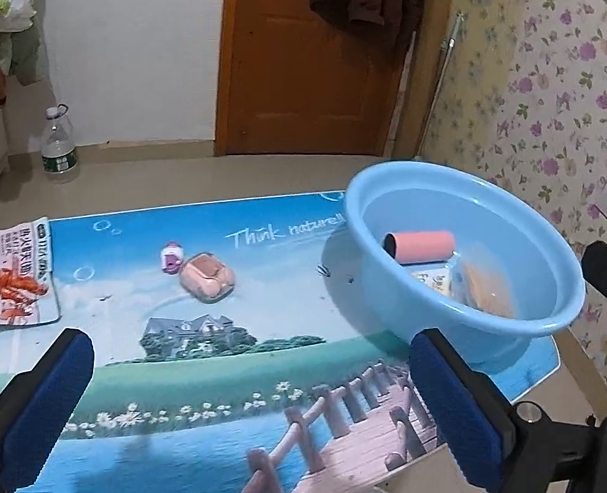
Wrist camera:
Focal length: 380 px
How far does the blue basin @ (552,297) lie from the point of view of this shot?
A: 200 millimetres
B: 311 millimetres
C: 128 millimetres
B
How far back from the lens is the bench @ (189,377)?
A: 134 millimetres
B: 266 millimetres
B
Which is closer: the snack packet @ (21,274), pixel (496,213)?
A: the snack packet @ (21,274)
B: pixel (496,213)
A
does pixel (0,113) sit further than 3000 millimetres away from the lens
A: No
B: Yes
A
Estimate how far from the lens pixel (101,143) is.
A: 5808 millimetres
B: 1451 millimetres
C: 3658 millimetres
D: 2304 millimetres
B
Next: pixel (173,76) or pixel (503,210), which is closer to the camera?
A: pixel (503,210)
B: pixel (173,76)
A
